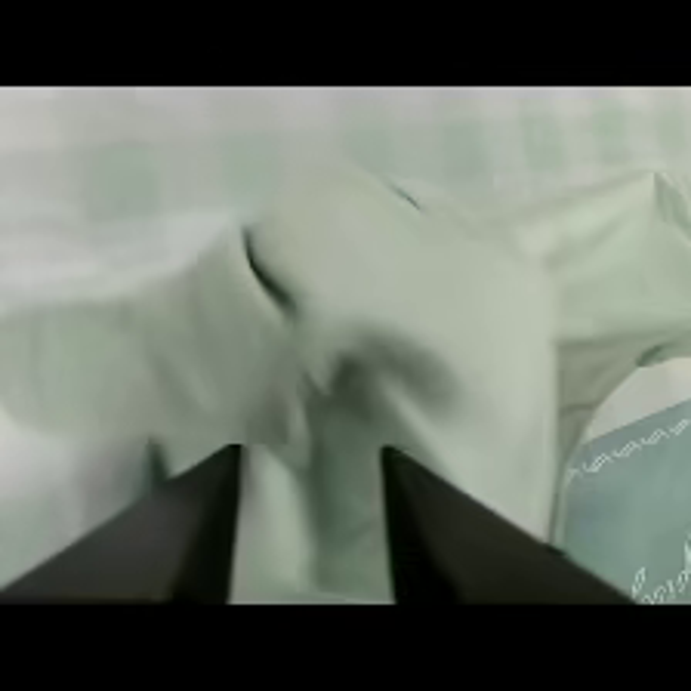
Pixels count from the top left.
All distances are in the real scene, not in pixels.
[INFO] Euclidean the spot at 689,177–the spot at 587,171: 4.9 inches.
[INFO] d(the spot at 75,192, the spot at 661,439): 18.2 inches.
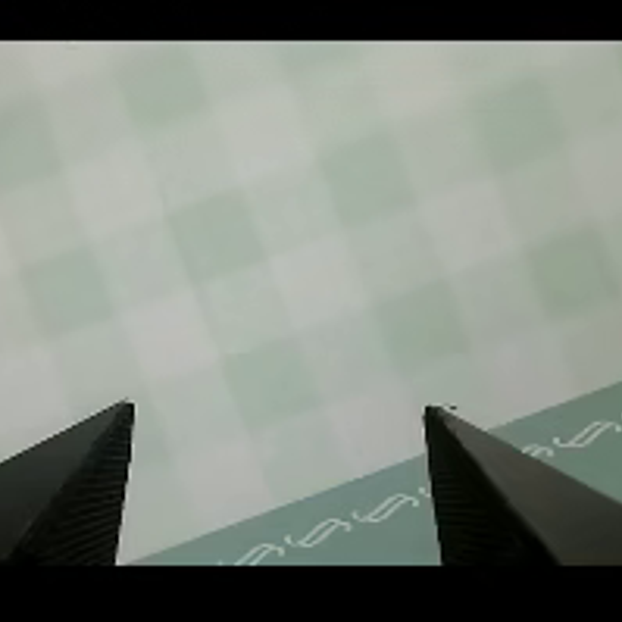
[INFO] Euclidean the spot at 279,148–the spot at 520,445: 7.3 inches.
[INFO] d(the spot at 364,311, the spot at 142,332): 4.2 inches.
